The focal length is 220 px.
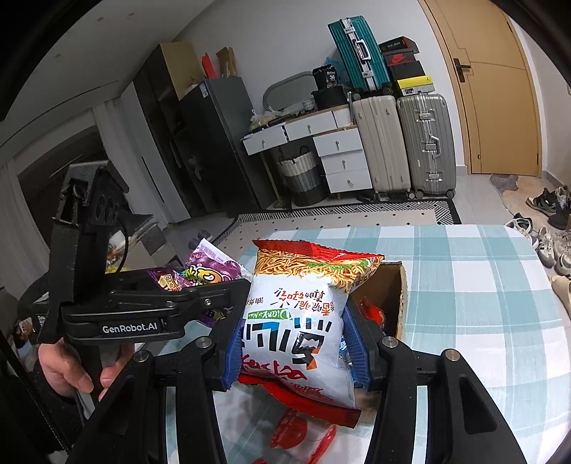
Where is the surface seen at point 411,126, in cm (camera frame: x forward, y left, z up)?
(145.6, -97.3, 100.8)

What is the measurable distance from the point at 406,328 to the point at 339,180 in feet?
6.412

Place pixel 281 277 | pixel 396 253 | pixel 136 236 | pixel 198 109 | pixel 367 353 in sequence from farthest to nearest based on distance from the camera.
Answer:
pixel 198 109
pixel 136 236
pixel 396 253
pixel 281 277
pixel 367 353

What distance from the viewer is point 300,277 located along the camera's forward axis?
0.112 m

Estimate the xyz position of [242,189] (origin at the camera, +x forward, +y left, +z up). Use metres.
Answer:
(2.153, 0.551, 0.585)

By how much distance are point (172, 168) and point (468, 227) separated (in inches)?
123.74

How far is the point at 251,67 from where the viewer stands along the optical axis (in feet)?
5.663

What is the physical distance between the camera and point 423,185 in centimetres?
172.5

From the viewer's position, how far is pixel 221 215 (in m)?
2.743

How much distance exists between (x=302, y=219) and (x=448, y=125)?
160.7 centimetres

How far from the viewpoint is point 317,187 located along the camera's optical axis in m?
2.190

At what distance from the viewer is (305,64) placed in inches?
62.48

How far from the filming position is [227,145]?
1.826 metres

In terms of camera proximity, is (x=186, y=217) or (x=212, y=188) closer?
(x=212, y=188)

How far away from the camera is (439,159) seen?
1503 mm

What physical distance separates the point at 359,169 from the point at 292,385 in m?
2.064

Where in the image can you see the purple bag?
(211, 268)

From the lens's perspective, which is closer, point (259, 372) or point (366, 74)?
point (259, 372)
